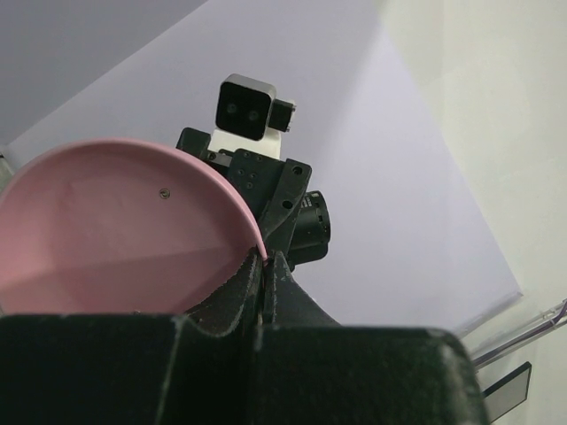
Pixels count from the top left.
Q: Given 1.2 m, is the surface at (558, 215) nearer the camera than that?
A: Yes.
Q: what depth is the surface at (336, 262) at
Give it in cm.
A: About 84.7 cm.
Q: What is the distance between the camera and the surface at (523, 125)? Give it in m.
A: About 0.822 m.
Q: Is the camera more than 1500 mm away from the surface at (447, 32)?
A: No.
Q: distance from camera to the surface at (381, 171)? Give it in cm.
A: About 80.6 cm.
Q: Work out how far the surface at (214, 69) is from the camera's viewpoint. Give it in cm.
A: About 77.4 cm.
